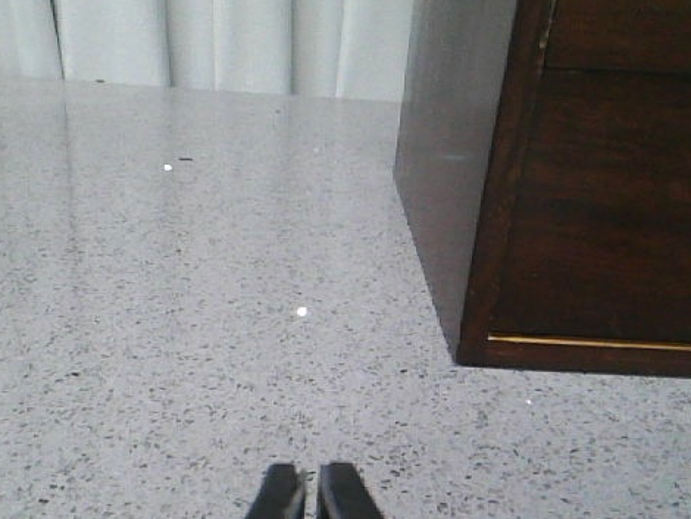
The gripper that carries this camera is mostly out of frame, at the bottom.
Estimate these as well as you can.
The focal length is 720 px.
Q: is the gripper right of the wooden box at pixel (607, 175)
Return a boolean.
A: false
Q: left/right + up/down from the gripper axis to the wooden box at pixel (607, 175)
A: right: 10.7 centimetres; up: 2.5 centimetres
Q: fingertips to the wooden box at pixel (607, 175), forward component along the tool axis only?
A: around 16.1 centimetres
